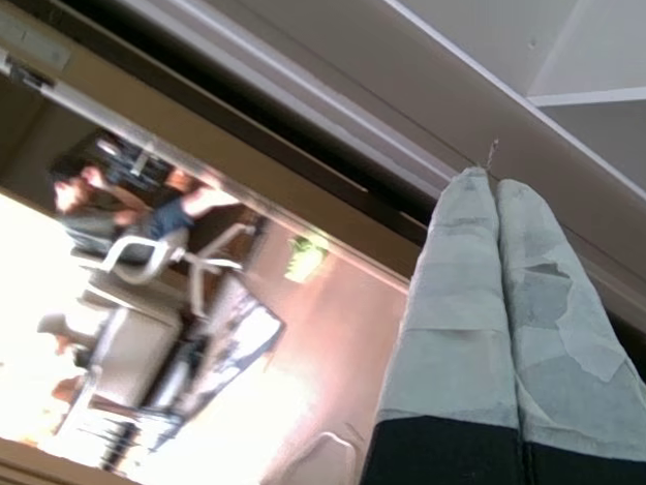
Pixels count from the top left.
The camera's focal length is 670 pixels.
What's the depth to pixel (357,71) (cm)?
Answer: 66.8
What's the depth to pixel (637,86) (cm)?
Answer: 52.0
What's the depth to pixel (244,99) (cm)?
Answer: 78.5
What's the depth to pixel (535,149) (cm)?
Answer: 73.1
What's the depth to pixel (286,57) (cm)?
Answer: 64.4
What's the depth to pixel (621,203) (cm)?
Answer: 76.9
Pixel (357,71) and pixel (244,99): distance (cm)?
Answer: 17.0
